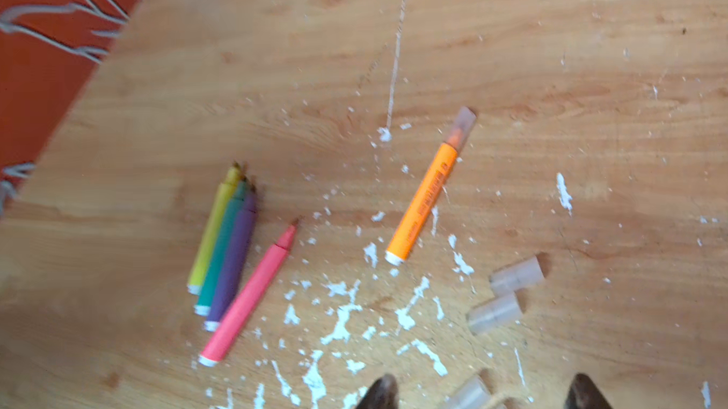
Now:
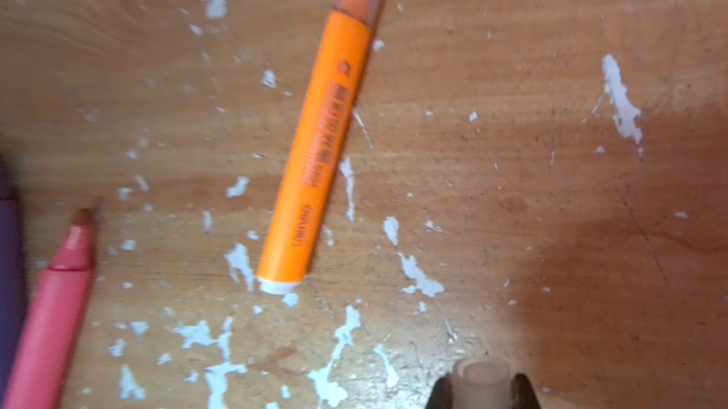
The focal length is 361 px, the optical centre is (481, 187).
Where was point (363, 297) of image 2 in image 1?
[432, 272]
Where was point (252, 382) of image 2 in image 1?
[363, 315]
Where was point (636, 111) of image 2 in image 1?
[569, 197]
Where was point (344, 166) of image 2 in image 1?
[434, 210]
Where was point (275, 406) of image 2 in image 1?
[373, 328]
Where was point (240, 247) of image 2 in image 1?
[372, 244]
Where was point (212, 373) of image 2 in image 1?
[341, 309]
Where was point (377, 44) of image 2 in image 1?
[458, 159]
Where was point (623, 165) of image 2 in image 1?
[562, 219]
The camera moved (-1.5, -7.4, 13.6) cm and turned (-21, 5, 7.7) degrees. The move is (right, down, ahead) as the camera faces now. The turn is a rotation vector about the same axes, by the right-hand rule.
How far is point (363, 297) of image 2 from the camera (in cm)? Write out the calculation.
In image 1: (432, 272)
Lens distortion: small, but non-square pixels can throw off triangulation
Depth ≈ 13.7 cm
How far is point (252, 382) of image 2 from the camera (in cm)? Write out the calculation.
In image 1: (363, 315)
Lens distortion: small, but non-square pixels can throw off triangulation
Depth ≈ 14.7 cm
